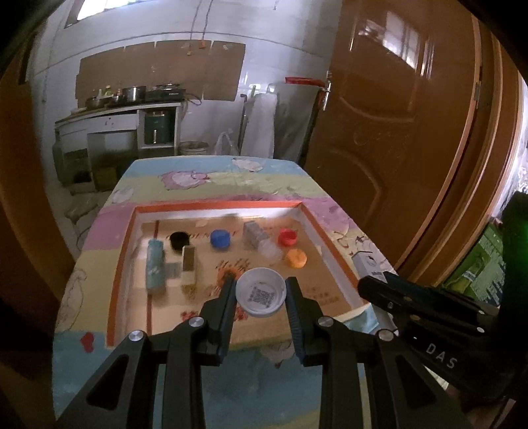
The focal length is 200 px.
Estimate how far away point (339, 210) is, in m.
0.460
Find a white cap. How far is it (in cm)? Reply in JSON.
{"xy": [261, 292], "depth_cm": 11.6}
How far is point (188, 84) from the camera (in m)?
1.486
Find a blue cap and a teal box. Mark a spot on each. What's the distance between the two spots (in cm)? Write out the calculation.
Blue cap: at (220, 238), depth ≈ 28.8 cm
Teal box: at (155, 266), depth ≈ 22.6 cm
Gap across the image ≈ 8.0 cm
Depth gap = 28.8 − 22.6 = 6.2 cm
Total distance = √(gap across the image² + depth gap²) = √(8.0² + 6.2²) = 10.1 cm
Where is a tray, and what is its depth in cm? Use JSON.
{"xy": [123, 251], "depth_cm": 21.8}
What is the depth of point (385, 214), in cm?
61.9
